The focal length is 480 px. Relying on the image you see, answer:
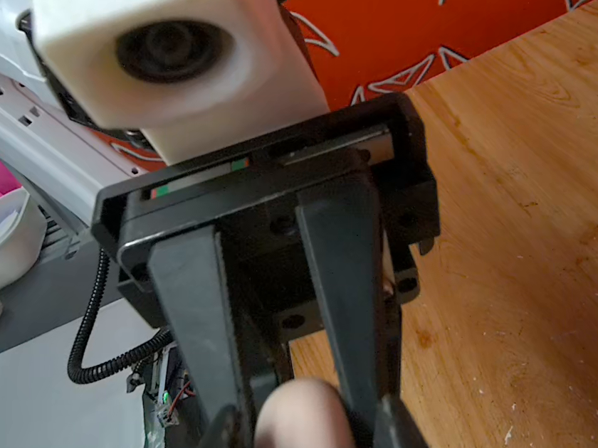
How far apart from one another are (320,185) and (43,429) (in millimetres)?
498

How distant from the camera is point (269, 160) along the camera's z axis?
5.91 inches

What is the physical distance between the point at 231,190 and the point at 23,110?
0.283 metres

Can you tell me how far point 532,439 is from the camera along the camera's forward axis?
337 mm

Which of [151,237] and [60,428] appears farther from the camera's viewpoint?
[60,428]

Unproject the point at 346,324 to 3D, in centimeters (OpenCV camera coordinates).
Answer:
(1.1, 2.2, 11.8)

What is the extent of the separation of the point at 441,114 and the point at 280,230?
51.0cm

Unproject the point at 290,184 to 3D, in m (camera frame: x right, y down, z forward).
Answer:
(-0.003, -0.012, 0.140)

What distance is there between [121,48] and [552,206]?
0.456m

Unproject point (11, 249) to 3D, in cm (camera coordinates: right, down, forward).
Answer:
(-39.7, 2.8, 68.5)

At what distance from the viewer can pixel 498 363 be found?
377 millimetres

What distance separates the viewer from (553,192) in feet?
1.500

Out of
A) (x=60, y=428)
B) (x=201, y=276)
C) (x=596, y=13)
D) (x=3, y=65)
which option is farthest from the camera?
(x=596, y=13)

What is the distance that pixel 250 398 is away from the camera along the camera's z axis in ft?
0.390

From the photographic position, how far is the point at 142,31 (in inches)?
3.03

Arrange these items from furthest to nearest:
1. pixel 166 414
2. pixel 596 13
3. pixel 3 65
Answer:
pixel 596 13 → pixel 166 414 → pixel 3 65

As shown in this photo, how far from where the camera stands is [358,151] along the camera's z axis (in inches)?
5.63

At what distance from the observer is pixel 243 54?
0.085 metres

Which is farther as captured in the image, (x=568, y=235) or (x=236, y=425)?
(x=568, y=235)

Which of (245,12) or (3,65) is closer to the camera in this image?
(245,12)

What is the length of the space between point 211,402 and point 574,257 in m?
0.384

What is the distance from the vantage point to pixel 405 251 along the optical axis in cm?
17.5

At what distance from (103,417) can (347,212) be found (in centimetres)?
44.9
